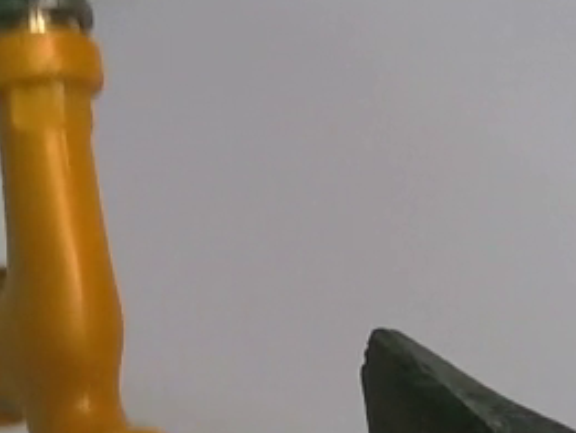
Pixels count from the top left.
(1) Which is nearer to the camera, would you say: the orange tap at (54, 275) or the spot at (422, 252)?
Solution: the orange tap at (54, 275)
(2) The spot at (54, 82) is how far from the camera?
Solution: 16.2 cm
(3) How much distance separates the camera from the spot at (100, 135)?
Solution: 90.0 cm
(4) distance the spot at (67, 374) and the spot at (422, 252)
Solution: 62.9 cm
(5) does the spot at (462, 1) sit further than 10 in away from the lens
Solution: yep
